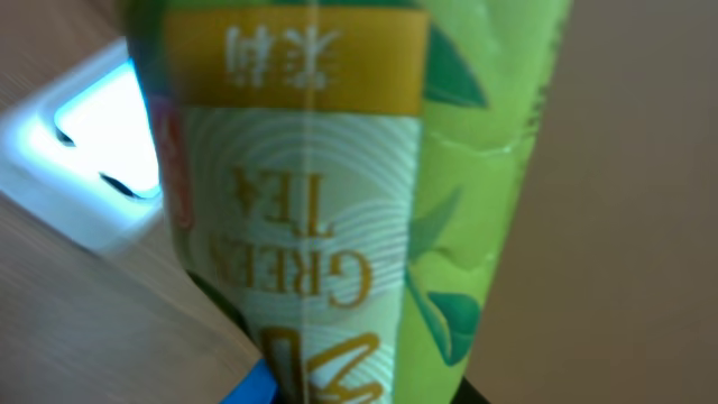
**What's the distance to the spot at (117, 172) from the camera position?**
about 24.7 centimetres

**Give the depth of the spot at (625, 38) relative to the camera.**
about 23.4 centimetres

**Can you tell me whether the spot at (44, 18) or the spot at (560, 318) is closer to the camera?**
the spot at (44, 18)

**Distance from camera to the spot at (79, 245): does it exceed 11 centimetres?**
yes

